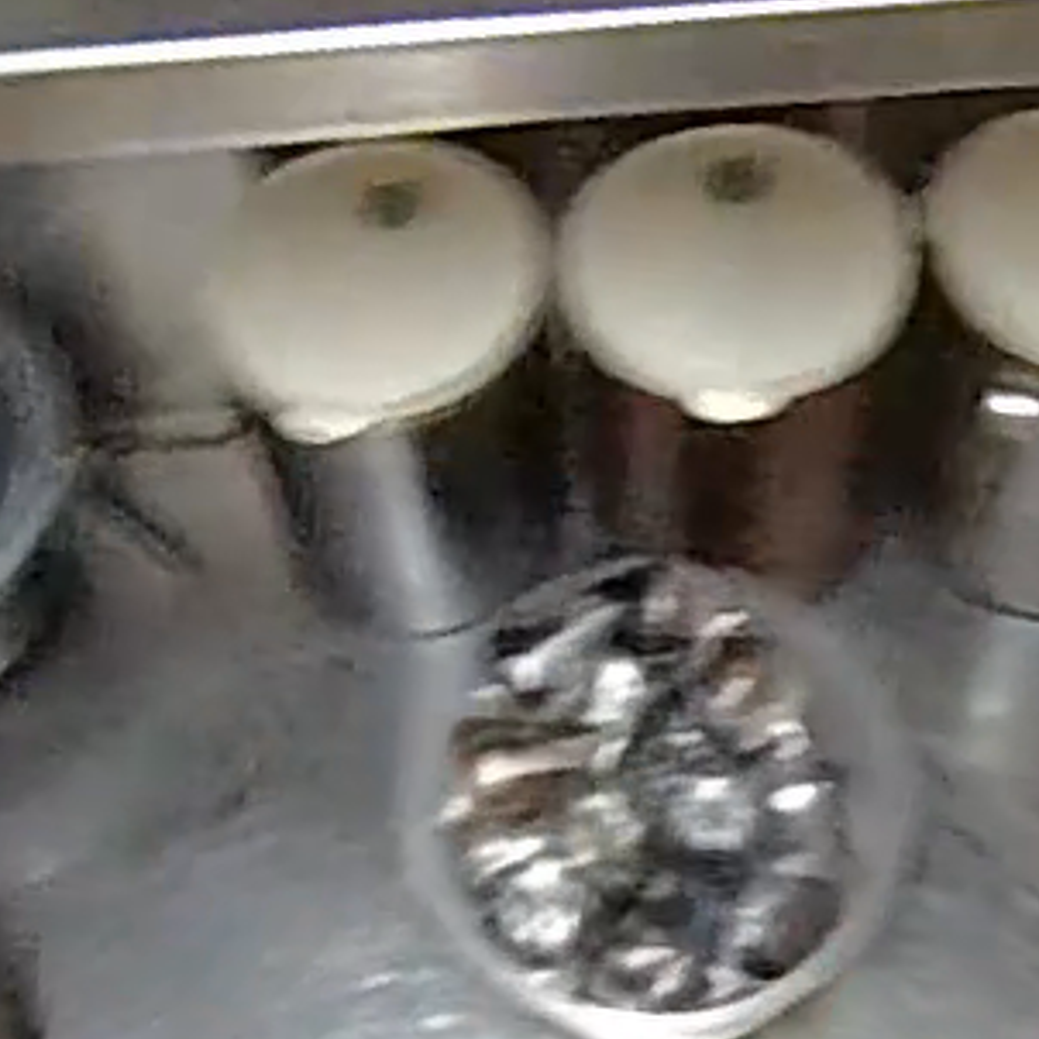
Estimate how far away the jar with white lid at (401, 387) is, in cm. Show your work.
Edge pixels: (385, 140), (385, 634)
Real span: about 16.1 cm
Span in pixels = 634 - 140 = 494 px
Focal length: about 1920 px
Distance = focal length * real span / span in pixels = 1920 * 16.1 / 494 = 62.6 cm
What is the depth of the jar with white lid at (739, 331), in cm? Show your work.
Edge pixels: (772, 123), (775, 584)
Real span: about 14.6 cm
Span in pixels = sqrt((775 - 772)^2 + (584 - 123)^2) = 461 px
Distance = focal length * real span / span in pixels = 1920 * 14.6 / 461 = 60.8 cm
